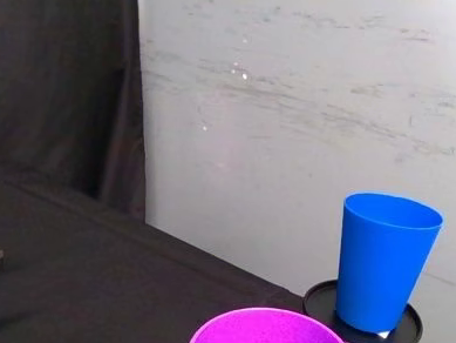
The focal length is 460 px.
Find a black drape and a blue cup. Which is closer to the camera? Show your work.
Black drape: pixel (0, 48), depth ≈ 74.8 cm
Blue cup: pixel (390, 233), depth ≈ 27.4 cm
Depths: 27.4 < 74.8
Closer: blue cup
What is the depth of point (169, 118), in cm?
97.0
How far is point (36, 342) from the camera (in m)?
0.41
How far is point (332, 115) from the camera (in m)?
0.73
